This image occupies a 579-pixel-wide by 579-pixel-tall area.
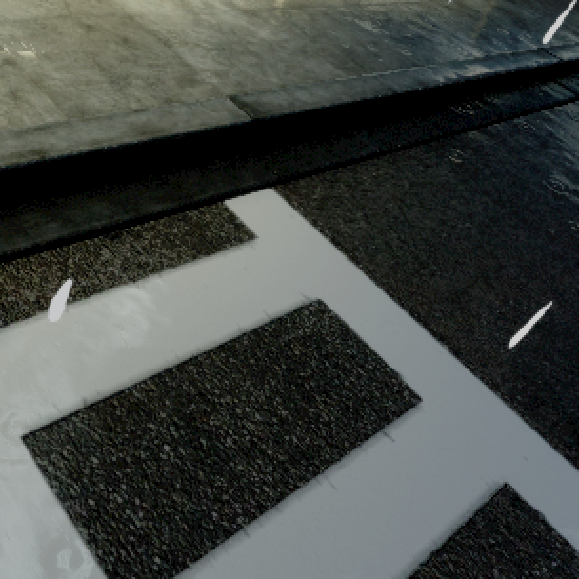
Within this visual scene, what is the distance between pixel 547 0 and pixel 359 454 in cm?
924

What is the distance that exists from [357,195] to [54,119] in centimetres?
219

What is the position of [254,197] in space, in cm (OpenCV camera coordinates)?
(-26, -62, 420)

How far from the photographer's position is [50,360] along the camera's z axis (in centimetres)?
275

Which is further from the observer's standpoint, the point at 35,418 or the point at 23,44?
the point at 23,44

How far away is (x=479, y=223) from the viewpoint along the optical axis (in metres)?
4.90

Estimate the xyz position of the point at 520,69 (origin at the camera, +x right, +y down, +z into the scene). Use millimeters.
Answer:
(2483, -2376, 7005)

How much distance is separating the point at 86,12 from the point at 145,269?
8.65ft

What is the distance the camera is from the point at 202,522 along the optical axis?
2.44m

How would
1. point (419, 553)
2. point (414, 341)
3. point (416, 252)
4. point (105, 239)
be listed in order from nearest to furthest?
point (419, 553), point (105, 239), point (414, 341), point (416, 252)

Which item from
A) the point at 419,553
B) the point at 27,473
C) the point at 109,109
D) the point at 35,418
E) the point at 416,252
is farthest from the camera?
the point at 416,252

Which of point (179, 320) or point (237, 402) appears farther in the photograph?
point (179, 320)

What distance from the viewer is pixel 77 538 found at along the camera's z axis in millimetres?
2229

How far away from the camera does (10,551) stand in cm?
212

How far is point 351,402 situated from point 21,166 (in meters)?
2.18

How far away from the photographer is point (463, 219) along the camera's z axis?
4.87 meters

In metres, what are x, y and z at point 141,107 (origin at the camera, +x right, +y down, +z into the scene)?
(-1.00, -1.20, 4.05)

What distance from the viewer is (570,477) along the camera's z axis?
3302 millimetres

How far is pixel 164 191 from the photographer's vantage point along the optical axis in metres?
3.81

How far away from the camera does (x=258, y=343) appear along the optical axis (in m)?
3.25

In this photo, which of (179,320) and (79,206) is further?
(79,206)

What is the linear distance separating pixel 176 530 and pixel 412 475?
1.20 metres

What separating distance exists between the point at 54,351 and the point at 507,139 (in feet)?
16.5
